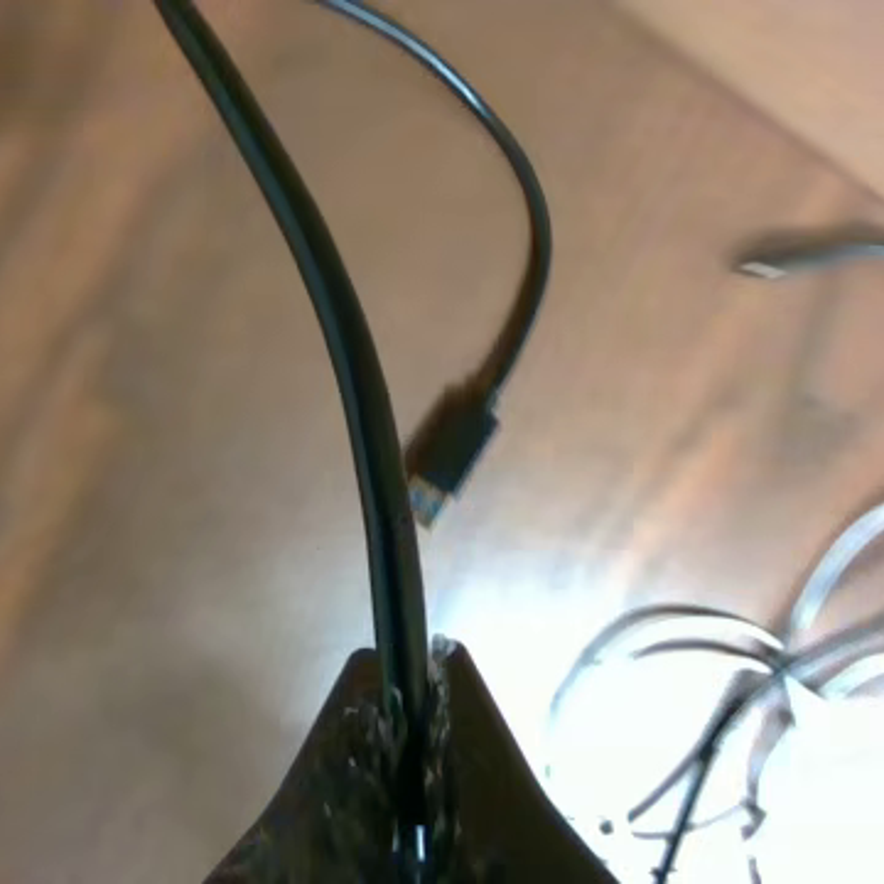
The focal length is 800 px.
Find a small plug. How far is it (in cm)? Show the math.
Position in the image: (450, 440)
Endpoints: (412, 435), (470, 469)
Apparent span = sqrt((470 - 412)^2 + (469 - 435)^2) = 67 px
True span: about 2.1 cm
Distance from the camera = focal length * true span / apparent span = 800 * 2.1 / 67 = 25.1 cm
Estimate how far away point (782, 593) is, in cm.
28.4
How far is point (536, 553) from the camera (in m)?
0.26
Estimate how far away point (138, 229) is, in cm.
21.9
